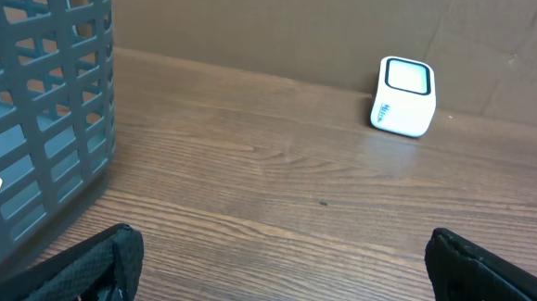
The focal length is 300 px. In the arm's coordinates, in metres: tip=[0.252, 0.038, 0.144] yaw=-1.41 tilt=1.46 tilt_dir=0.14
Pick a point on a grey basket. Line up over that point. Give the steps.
Grey basket: at (48, 31)
Where the gripper would land: below the picture
Gap right in the picture ≈ -0.140 m
Gap up in the picture ≈ 0.117 m
Picture right, in the arm's axes = (cos(yaw), sin(yaw)) = (cos(-1.41), sin(-1.41)) = (0.160, -0.987)
Picture up, in the arm's axes = (-sin(yaw), cos(yaw)) = (0.987, 0.160)
Move = gap right * picture right + gap up * picture up = -0.140 * (0.160, -0.987) + 0.117 * (0.987, 0.160) = (0.093, 0.157) m
Goal = tip + move = (0.252, 0.038) + (0.093, 0.157) = (0.345, 0.195) m
Distance to move = sqrt(0.093^2 + 0.157^2) = 0.182 m
Already lined up (within 0.02 m)? 0.182 >= 0.02, so no
